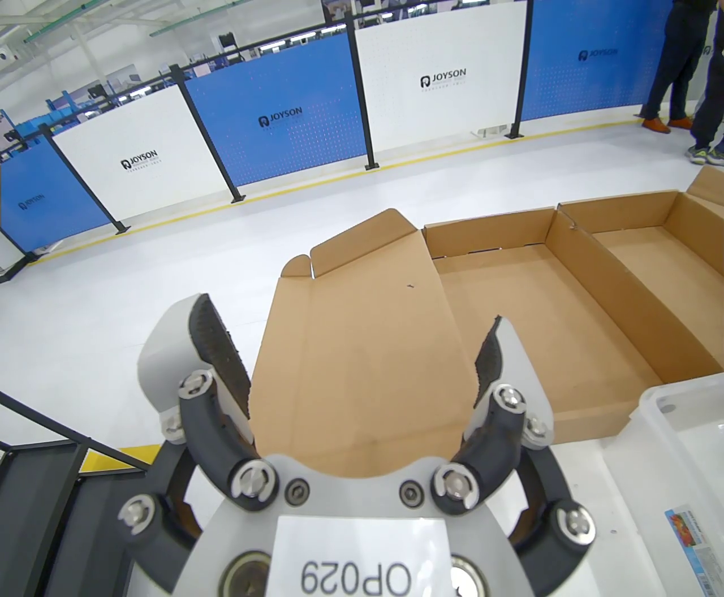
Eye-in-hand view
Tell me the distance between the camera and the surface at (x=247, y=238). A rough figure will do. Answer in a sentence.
Looking through the camera, the surface at (x=247, y=238) is about 2.3m away.

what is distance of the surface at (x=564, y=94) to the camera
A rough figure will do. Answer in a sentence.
From where the picture was taken, the surface at (x=564, y=94) is about 2.4m away.

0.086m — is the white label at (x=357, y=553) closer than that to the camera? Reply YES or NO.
YES

